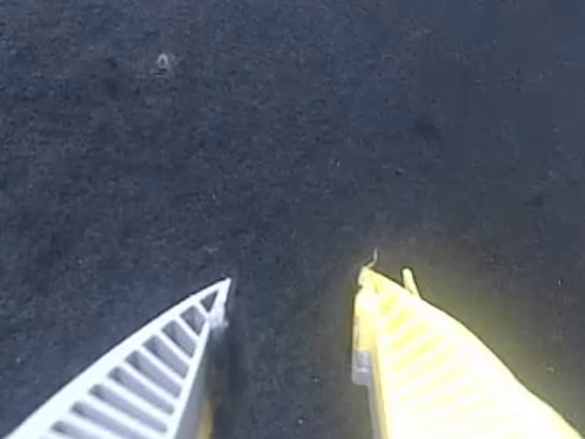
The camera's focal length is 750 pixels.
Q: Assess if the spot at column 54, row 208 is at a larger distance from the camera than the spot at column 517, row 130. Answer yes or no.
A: No
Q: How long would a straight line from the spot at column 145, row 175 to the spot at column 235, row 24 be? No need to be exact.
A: 98 millimetres
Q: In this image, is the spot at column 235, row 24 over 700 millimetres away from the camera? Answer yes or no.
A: No
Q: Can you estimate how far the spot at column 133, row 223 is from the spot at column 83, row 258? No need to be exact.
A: 20 millimetres
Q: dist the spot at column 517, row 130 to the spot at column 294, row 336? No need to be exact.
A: 145 millimetres
